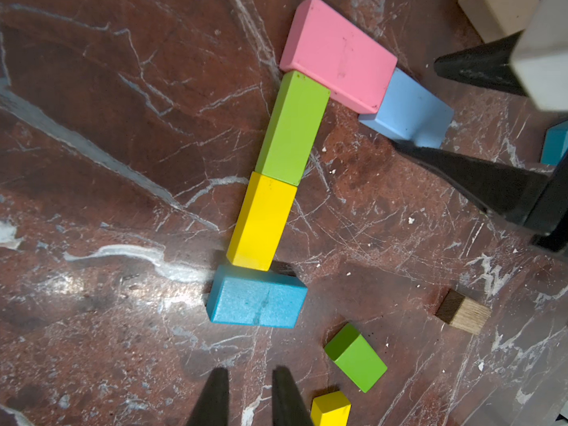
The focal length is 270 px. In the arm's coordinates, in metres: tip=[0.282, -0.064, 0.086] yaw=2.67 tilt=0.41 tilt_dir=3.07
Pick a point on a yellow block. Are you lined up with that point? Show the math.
Yellow block: pixel (269, 195)
Where the gripper would land: (203, 279)
Offset right in the picture ≈ 0.036 m
Offset up in the picture ≈ 0.048 m
Picture right, in the arm's axes = (cos(yaw), sin(yaw)) = (cos(2.67), sin(2.67)) = (-0.891, 0.454)
Picture up, in the arm's axes = (-sin(yaw), cos(yaw)) = (-0.454, -0.891)
Move = offset right × picture right + offset up × picture up = 0.036 × (-0.891, 0.454) + 0.048 × (-0.454, -0.891) = (-0.054, -0.026) m
Target = tip + move = (0.282, -0.064) + (-0.054, -0.026) = (0.228, -0.090) m
Distance to move = √((-0.054)² + (-0.026)²) = 0.060 m
Lined up (within 0.02 m)? 0.060 ≥ 0.02, so no
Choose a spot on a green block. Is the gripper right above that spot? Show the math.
Green block: pixel (302, 97)
Where the gripper would land: (203, 279)
Offset right in the picture ≈ 0.052 m
Offset up in the picture ≈ 0.095 m
Picture right, in the arm's axes = (cos(yaw), sin(yaw)) = (cos(2.67), sin(2.67)) = (-0.891, 0.454)
Picture up, in the arm's axes = (-sin(yaw), cos(yaw)) = (-0.454, -0.891)
Move = offset right × picture right + offset up × picture up = 0.052 × (-0.891, 0.454) + 0.095 × (-0.454, -0.891) = (-0.089, -0.061) m
Target = tip + move = (0.282, -0.064) + (-0.089, -0.061) = (0.193, -0.125) m
Distance to move = √((-0.089)² + (-0.061)²) = 0.108 m
Lined up (within 0.02 m)? 0.108 ≥ 0.02, so no
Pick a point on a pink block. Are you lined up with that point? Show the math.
Pink block: pixel (331, 52)
Where the gripper would land: (203, 279)
Offset right in the picture ≈ 0.066 m
Offset up in the picture ≈ 0.115 m
Picture right, in the arm's axes = (cos(yaw), sin(yaw)) = (cos(2.67), sin(2.67)) = (-0.891, 0.454)
Picture up, in the arm's axes = (-sin(yaw), cos(yaw)) = (-0.454, -0.891)
Move = offset right × picture right + offset up × picture up = 0.066 × (-0.891, 0.454) + 0.115 × (-0.454, -0.891) = (-0.111, -0.073) m
Target = tip + move = (0.282, -0.064) + (-0.111, -0.073) = (0.171, -0.137) m
Distance to move = √((-0.111)² + (-0.073)²) = 0.133 m
Lined up (within 0.02 m)? 0.133 ≥ 0.02, so no
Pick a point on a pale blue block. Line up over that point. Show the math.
Pale blue block: pixel (414, 117)
Where the gripper would land: (203, 279)
Offset right in the picture ≈ 0.130 m
Offset up in the picture ≈ 0.088 m
Picture right, in the arm's axes = (cos(yaw), sin(yaw)) = (cos(2.67), sin(2.67)) = (-0.891, 0.454)
Picture up, in the arm's axes = (-sin(yaw), cos(yaw)) = (-0.454, -0.891)
Move = offset right × picture right + offset up × picture up = 0.130 × (-0.891, 0.454) + 0.088 × (-0.454, -0.891) = (-0.156, -0.019) m
Target = tip + move = (0.282, -0.064) + (-0.156, -0.019) = (0.126, -0.083) m
Distance to move = √((-0.156)² + (-0.019)²) = 0.157 m
Lined up to begin with (within 0.02 m)? 0.157 ≥ 0.02, so no
